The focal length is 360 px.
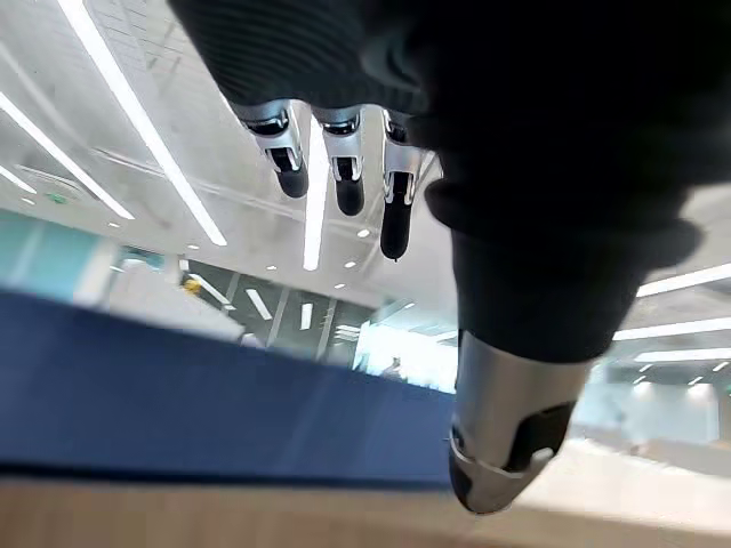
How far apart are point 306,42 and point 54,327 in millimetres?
123

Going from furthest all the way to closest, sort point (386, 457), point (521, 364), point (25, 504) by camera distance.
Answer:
1. point (386, 457)
2. point (25, 504)
3. point (521, 364)

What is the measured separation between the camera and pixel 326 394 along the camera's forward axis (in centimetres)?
14.6

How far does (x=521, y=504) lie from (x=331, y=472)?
0.289 feet

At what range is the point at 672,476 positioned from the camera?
0.217 meters

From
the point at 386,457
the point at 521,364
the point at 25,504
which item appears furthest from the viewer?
the point at 386,457

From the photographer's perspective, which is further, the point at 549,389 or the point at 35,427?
the point at 35,427

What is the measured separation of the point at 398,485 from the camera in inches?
5.75

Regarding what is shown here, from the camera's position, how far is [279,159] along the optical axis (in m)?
0.161

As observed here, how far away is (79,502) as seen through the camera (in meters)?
0.104

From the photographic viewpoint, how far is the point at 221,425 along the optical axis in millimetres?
129

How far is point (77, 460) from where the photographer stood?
10.8 centimetres

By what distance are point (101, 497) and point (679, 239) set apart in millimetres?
154

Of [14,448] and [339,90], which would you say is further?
[14,448]

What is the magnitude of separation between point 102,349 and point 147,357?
1.4 centimetres

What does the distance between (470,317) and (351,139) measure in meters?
0.108

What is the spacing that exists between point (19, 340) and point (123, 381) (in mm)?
33

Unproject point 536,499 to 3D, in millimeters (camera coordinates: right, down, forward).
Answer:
(74, 94, 165)

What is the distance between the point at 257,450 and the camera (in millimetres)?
130

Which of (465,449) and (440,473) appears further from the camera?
(440,473)

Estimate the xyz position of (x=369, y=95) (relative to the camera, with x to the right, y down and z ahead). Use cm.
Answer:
(-0.1, -4.1, 7.5)

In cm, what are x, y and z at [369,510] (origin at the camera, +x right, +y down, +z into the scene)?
(-0.2, 8.3, 13.9)

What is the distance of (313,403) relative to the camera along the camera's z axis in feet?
0.470
